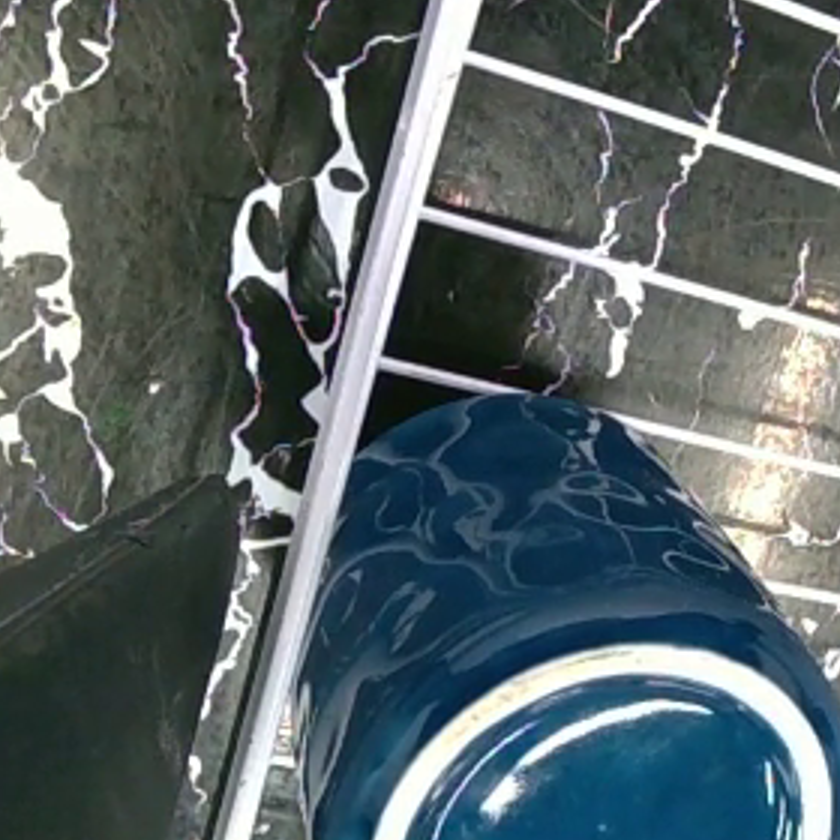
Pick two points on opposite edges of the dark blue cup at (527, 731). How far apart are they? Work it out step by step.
Physical size ~ 7.3 cm
Endpoints: (308, 829), (782, 619)
Size in the image = sqrt((782 - 308)**2 + (829 - 619)**2) = 518 px
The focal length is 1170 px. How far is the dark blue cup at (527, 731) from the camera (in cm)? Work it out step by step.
Distance = focal length * physical size / size in the image = 1170 * 7.3 / 518 = 16.5 cm
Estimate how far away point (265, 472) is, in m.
0.247
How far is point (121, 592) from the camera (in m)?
0.111
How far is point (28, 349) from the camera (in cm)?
22.8
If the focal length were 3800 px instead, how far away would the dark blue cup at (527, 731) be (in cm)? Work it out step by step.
Distance = focal length * physical size / size in the image = 3800 * 7.3 / 518 = 53.6 cm
